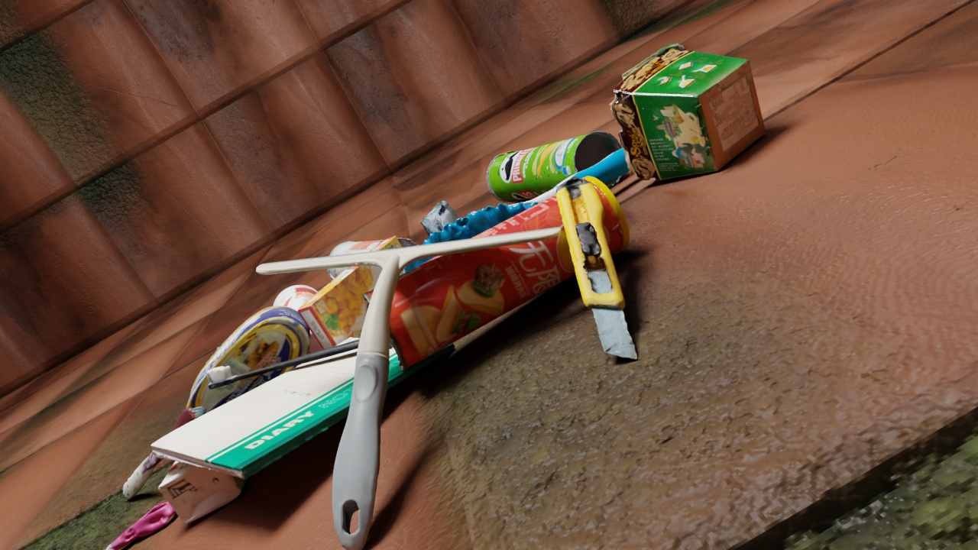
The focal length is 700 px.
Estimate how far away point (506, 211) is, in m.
0.693
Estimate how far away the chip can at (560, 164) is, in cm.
90.2
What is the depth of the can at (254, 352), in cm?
69.9
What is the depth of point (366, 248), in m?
0.896
